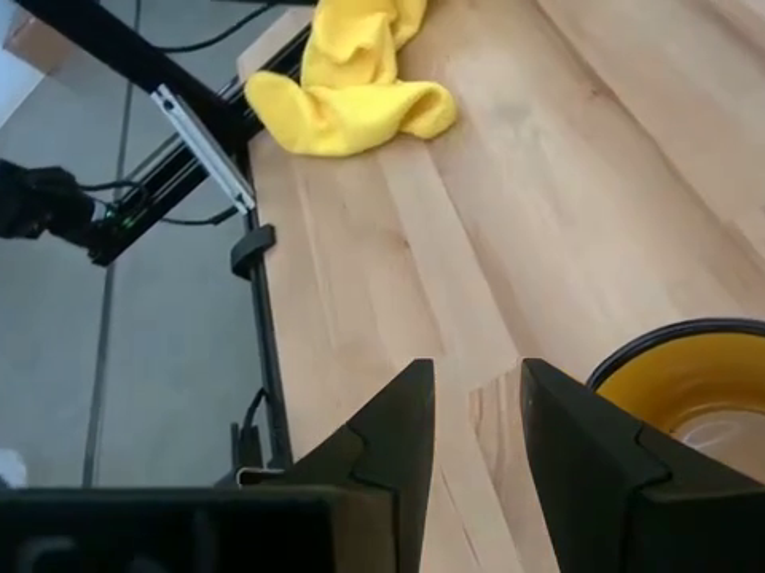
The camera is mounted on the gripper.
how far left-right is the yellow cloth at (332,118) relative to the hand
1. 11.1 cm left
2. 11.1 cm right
1. 11.1 cm left
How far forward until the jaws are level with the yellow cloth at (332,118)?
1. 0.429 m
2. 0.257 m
1. 0.429 m
